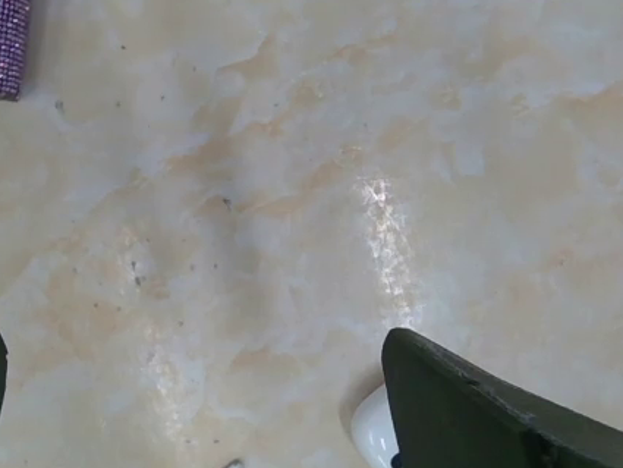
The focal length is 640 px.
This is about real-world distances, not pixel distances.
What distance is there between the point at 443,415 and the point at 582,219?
0.671ft

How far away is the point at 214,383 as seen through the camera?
0.923ft

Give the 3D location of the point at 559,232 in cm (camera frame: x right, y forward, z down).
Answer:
(10.5, 29.4, 0.0)

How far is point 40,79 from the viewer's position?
0.863 ft

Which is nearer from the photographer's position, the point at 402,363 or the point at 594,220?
the point at 402,363

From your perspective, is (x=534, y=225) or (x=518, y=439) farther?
(x=534, y=225)

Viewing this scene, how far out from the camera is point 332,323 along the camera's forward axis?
0.937 feet

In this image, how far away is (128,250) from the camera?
0.27 m

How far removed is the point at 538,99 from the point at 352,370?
141 mm

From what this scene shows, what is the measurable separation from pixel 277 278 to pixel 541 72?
0.14 m

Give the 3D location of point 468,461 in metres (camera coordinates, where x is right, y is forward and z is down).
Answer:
(0.025, 0.106, 0.037)

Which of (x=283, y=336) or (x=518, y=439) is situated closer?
(x=518, y=439)

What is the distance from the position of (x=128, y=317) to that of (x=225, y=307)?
0.04 metres

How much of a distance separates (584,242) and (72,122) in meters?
0.23

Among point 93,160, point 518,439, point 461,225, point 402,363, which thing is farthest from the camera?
point 461,225

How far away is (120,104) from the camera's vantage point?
0.880 feet

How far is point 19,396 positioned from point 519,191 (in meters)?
0.24

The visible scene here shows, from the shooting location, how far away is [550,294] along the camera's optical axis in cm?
29.6

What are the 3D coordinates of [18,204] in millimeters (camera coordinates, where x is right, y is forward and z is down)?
(-130, 266, -13)

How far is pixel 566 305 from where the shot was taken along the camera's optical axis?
0.30 m

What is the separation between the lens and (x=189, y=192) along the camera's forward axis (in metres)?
0.27

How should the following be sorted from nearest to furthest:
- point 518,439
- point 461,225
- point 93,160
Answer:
point 518,439, point 93,160, point 461,225

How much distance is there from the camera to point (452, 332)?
0.29 meters
